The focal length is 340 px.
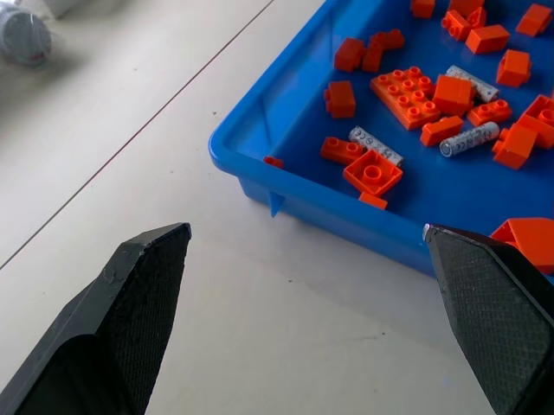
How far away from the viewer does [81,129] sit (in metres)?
0.278

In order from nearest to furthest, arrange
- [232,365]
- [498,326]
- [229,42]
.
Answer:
[498,326] → [232,365] → [229,42]

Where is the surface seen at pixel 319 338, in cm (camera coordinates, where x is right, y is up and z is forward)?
(2.4, -7.2, 19.2)

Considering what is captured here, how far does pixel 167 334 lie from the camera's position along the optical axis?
0.080m

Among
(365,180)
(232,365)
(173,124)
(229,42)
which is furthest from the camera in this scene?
(229,42)

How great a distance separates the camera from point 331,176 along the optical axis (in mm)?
247

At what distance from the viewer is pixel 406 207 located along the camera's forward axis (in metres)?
0.231

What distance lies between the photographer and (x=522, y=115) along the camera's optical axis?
0.246 metres

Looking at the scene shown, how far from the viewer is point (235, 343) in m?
0.190

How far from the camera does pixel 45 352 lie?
5.4 centimetres

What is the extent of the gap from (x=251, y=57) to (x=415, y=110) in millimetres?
157

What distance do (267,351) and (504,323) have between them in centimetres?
14.4

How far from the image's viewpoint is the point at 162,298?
7.7cm

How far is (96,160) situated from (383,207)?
21.3 centimetres

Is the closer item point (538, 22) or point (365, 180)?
point (365, 180)

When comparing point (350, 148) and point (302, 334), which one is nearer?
point (302, 334)

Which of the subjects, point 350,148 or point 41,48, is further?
point 41,48

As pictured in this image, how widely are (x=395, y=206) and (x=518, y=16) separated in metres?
0.269

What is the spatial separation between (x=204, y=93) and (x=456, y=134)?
207 mm

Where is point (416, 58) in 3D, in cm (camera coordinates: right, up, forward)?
(12.8, 13.9, 31.1)

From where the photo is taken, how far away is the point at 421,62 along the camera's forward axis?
30.8 cm

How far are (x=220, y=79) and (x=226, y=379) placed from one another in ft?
0.793

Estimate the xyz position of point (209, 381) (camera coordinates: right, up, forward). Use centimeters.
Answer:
(-3.5, -9.1, 18.0)
